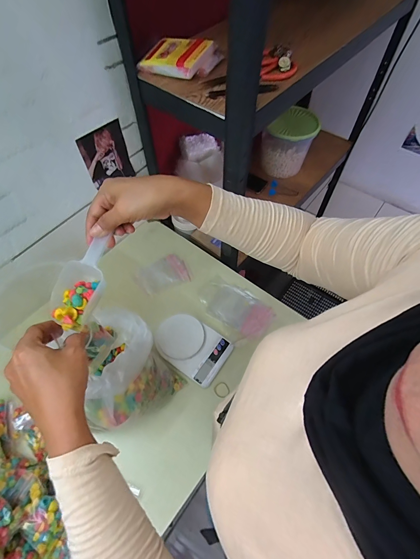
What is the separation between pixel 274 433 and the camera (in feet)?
0.820

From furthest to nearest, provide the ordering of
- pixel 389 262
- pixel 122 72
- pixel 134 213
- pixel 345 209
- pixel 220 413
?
pixel 345 209, pixel 122 72, pixel 220 413, pixel 134 213, pixel 389 262

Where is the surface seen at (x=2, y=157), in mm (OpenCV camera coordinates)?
(-379, -223, 523)

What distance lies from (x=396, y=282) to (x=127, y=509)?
32.9 cm

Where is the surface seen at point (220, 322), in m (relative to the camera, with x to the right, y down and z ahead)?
(0.027, 0.114, 0.758)

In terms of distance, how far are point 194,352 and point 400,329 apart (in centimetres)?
54.8

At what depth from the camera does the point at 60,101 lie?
0.542m

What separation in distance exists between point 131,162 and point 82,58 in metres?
0.265

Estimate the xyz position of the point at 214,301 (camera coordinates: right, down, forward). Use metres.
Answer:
(0.012, 0.060, 0.789)

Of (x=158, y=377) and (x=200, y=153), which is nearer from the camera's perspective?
(x=158, y=377)

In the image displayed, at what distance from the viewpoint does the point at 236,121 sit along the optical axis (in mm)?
517

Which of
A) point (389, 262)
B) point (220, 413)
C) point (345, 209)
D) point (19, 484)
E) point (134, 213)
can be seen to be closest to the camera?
point (389, 262)

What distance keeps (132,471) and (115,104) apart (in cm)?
78.6

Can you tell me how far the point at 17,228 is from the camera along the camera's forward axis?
2.081ft

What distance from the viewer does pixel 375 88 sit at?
113.1 centimetres

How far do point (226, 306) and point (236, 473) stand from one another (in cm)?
53.2

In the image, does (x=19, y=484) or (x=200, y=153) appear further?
(x=200, y=153)

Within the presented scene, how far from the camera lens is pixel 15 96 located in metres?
0.484

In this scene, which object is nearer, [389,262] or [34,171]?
[389,262]

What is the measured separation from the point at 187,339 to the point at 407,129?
1673 mm

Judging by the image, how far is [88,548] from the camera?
0.834 ft

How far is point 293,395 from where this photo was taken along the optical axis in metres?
0.264

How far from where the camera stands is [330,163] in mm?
1359
